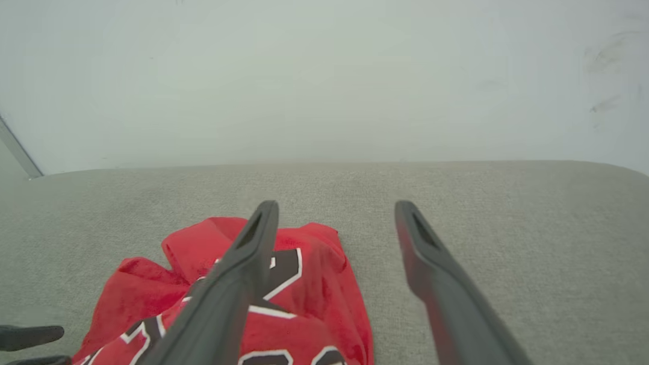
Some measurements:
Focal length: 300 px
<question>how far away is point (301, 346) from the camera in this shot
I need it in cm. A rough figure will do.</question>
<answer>Maybe 14 centimetres.</answer>
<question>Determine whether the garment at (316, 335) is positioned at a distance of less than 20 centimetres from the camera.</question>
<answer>Yes</answer>
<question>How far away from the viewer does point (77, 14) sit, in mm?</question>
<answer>589 millimetres from the camera.</answer>
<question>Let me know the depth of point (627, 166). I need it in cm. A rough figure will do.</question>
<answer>Around 54 centimetres.</answer>
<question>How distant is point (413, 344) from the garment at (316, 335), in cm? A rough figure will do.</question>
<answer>Close to 9 centimetres.</answer>
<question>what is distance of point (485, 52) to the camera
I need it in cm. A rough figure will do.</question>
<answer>Looks like 50 centimetres.</answer>
